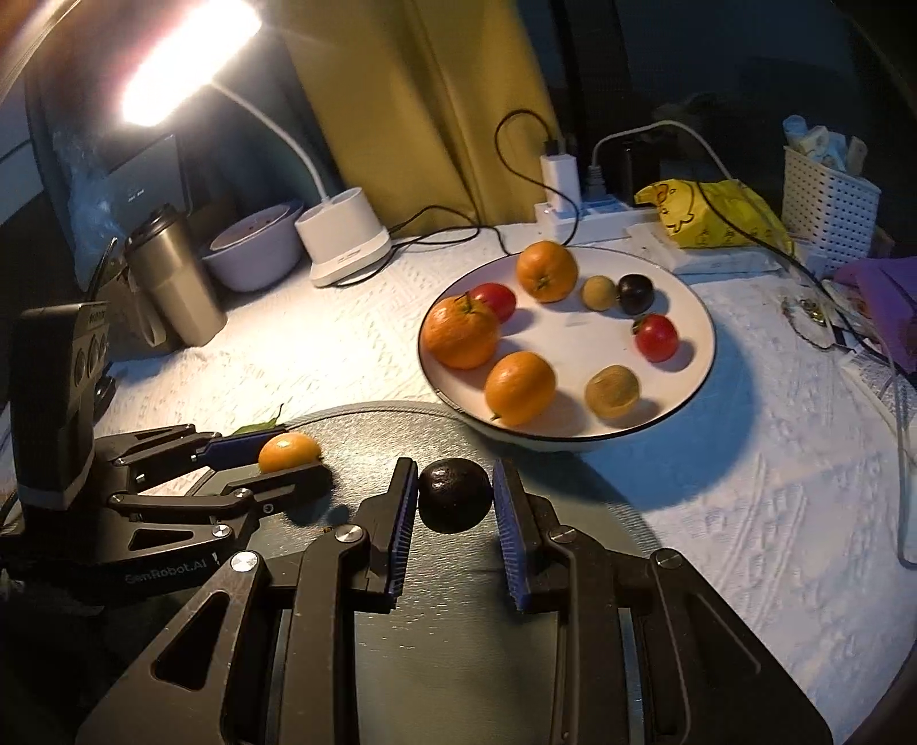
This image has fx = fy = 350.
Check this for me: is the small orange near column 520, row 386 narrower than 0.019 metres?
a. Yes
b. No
b. No
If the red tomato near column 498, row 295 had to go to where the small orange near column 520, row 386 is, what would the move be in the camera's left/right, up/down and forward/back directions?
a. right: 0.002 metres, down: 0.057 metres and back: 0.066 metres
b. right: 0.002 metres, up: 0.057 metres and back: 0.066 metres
a. right: 0.002 metres, down: 0.057 metres and back: 0.066 metres
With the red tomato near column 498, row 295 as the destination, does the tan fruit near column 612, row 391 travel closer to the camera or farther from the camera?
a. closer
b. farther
b. farther
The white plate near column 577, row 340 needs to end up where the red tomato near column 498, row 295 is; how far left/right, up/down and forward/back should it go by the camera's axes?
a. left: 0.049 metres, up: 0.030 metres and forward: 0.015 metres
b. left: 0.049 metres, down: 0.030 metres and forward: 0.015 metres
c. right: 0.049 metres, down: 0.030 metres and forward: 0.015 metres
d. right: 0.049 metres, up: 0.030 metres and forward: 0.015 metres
a. left: 0.049 metres, up: 0.030 metres and forward: 0.015 metres
